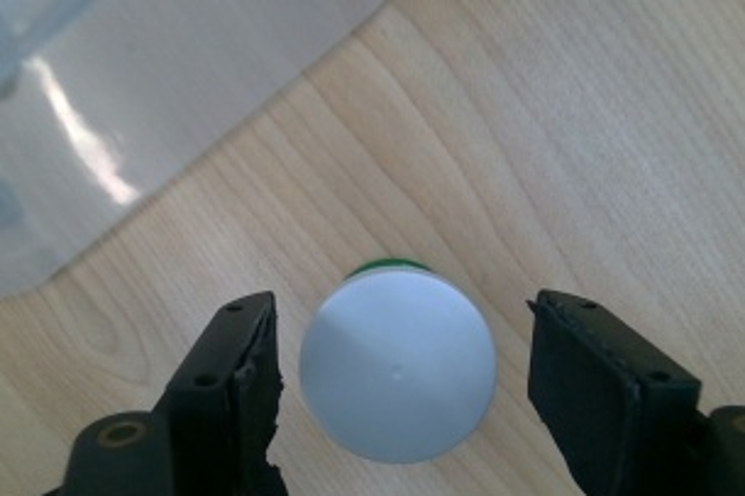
Operator: Planning a pinch grasp: is the white round cap narrower than the 80 mm finger gap?
Robot: yes
